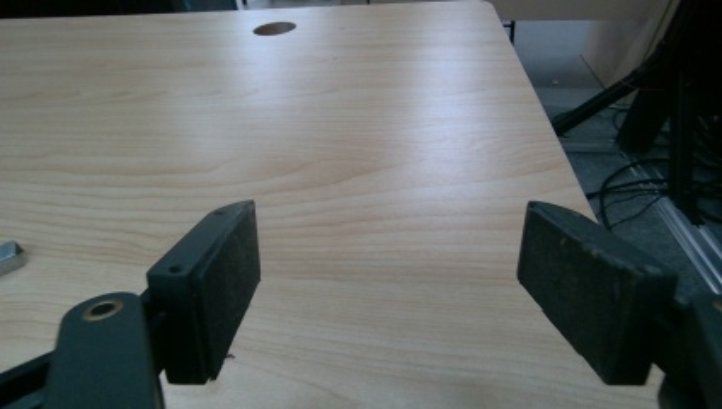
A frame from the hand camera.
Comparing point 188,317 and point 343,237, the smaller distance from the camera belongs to point 188,317.
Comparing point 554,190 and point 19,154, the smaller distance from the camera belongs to point 554,190.
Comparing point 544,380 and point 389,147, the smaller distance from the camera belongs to point 544,380.
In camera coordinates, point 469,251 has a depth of 16.2 cm.
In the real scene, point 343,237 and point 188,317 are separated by 11.1 cm, point to point.
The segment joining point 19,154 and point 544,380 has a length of 34.3 cm.
